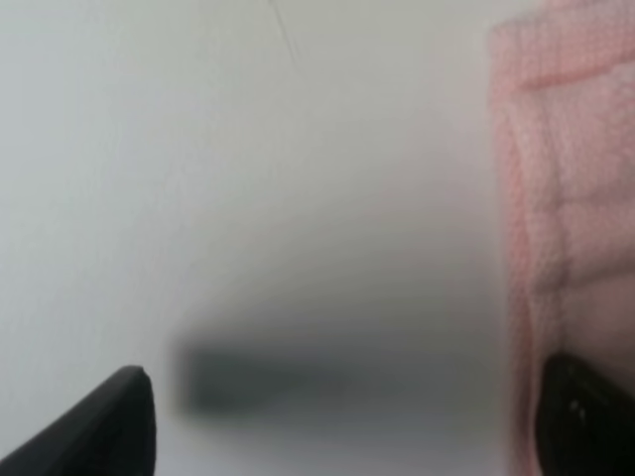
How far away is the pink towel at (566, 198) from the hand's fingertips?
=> approximately 5.7cm
